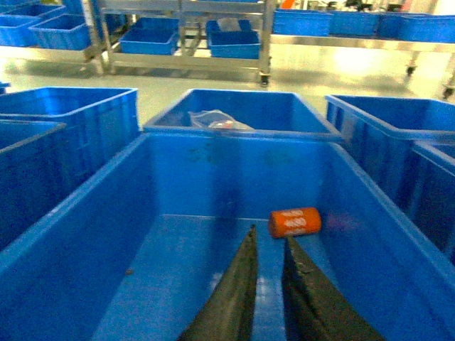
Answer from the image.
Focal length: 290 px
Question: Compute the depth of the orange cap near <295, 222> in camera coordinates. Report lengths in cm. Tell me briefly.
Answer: 46.6 centimetres, roughly.

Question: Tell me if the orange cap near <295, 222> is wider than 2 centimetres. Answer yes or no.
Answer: yes

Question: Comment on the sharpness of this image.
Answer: Soft and slightly blurry

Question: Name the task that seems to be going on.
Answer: Bin picking

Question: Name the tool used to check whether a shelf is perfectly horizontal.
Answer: A spirit level

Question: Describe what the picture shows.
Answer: A dark gripper reaches over a large blue bin holding a small orange object, with more blue bins around and behind it.

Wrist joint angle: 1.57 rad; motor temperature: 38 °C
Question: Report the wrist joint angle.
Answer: 1.57 rad

